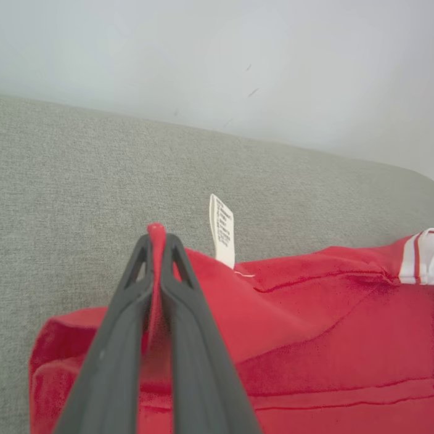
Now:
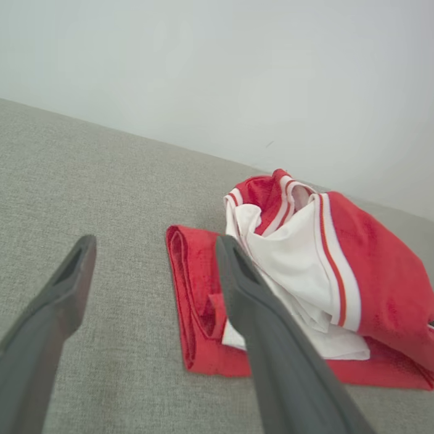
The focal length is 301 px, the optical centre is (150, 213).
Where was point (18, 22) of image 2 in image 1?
out of view
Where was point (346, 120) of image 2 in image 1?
[344, 59]
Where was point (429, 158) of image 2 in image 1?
[421, 98]
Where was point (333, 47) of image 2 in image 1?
out of view
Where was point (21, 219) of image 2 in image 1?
out of view
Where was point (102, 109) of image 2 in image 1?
[31, 60]
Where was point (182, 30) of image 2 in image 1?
out of view
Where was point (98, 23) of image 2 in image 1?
out of view
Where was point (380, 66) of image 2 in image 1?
out of view
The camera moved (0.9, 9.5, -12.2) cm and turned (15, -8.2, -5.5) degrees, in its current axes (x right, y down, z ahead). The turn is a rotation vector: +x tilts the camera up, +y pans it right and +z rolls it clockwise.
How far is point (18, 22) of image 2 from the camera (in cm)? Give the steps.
In image 1: out of view, so can't triangulate
Depth ≈ 48.2 cm
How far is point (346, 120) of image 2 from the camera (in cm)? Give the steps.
In image 1: (344, 59)
Lens distortion: too large to triangulate
Depth ≈ 59.6 cm
